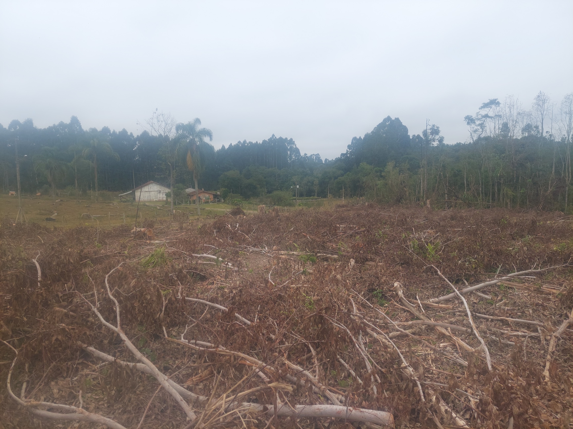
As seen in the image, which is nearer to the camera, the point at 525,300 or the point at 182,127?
the point at 525,300

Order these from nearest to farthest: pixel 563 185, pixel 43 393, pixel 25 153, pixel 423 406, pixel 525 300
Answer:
pixel 423 406, pixel 43 393, pixel 525 300, pixel 25 153, pixel 563 185

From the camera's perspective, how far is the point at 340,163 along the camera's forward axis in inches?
1665

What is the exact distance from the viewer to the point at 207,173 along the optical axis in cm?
3034

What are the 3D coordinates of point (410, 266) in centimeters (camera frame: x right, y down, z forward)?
(199, 84, 487)

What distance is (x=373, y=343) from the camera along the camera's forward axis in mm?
2732

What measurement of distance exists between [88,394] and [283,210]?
44.6 ft

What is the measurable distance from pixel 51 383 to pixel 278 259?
147 inches

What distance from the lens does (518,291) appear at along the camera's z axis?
402cm

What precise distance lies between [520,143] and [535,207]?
199 inches

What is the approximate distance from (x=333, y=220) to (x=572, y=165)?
18.9 meters

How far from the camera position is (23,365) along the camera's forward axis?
90.0 inches

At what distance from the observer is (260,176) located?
143 ft

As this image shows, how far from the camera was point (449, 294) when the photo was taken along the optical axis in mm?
3826

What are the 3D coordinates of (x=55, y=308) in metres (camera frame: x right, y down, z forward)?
(-1.97, 0.80, 2.60)

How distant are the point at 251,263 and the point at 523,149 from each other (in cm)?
2134

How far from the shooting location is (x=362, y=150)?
42.8 metres

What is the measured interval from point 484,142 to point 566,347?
74.2 feet

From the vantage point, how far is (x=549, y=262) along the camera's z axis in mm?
4938

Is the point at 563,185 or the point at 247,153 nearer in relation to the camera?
the point at 563,185

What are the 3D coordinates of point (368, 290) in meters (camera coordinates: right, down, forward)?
(1.10, 1.02, 4.11)

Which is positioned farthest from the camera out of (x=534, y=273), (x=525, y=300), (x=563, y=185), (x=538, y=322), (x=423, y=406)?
(x=563, y=185)

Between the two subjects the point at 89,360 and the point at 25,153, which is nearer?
the point at 89,360
